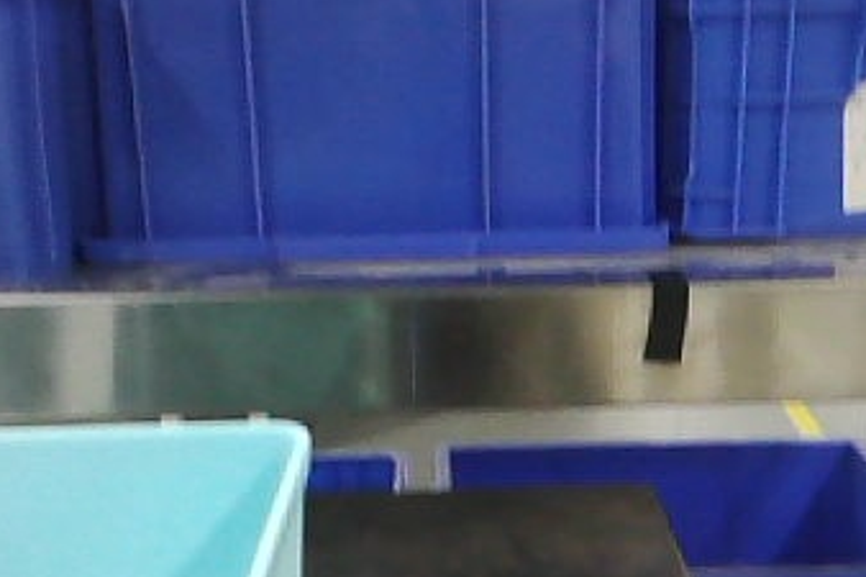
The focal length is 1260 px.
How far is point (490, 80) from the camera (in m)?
0.750
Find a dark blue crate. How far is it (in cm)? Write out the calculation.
Pixel: (344, 103)
Edges: (103, 110), (651, 98)
Apparent span = √((651 − 103)² + (110 − 98)²) = 548 px
True span ≈ 32.4 cm
Depth = focal length × true span ÷ apparent span = 1260 × 32.4 ÷ 548 = 74.5 cm
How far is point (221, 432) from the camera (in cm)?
40.5
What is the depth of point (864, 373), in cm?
62.3
